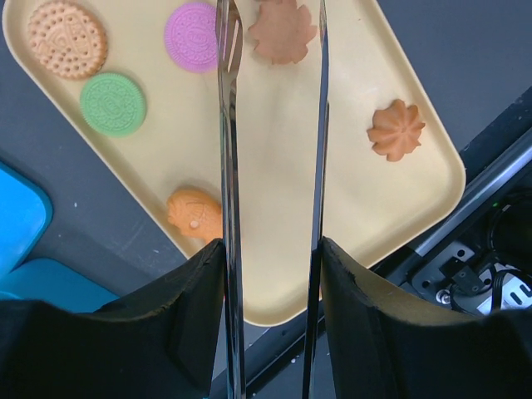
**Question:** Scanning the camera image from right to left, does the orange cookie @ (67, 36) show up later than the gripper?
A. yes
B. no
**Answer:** A

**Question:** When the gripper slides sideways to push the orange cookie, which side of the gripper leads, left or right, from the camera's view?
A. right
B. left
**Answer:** B

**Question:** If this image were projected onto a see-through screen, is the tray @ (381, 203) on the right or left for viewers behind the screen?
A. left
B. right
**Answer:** A

